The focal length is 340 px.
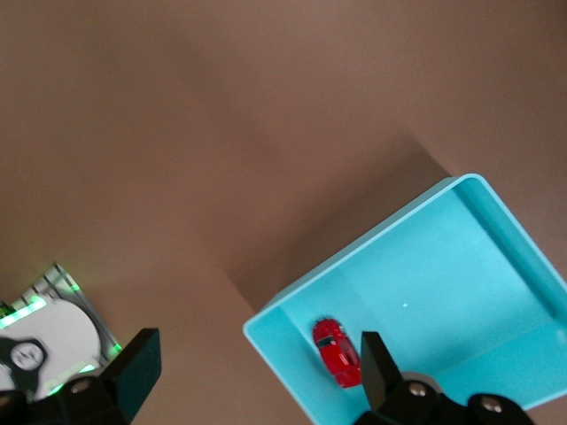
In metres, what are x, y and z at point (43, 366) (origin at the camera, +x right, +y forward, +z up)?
(-0.376, 0.528, -0.237)

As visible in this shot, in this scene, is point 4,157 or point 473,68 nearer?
point 473,68

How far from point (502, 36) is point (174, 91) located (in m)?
0.422

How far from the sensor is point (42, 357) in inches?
21.20

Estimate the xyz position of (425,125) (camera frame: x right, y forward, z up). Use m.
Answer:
(0.173, 0.422, 0.110)

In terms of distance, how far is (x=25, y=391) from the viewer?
0.490 meters

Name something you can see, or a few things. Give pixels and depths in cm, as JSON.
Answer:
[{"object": "box", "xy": [416, 266], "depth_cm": 45.5}, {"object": "toy", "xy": [337, 351], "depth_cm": 46.4}]

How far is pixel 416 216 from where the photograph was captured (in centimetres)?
44.4

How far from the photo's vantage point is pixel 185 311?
561mm

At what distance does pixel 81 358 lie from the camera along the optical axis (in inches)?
22.54

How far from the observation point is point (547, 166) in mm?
398

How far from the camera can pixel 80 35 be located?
0.513 metres

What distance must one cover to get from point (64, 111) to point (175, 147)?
0.674ft

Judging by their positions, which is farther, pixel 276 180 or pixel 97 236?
pixel 97 236

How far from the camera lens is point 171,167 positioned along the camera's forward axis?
0.518 meters

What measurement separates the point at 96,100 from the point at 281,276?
394 millimetres

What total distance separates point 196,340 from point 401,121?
0.460 metres

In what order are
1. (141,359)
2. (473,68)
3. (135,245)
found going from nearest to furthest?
(141,359) → (473,68) → (135,245)
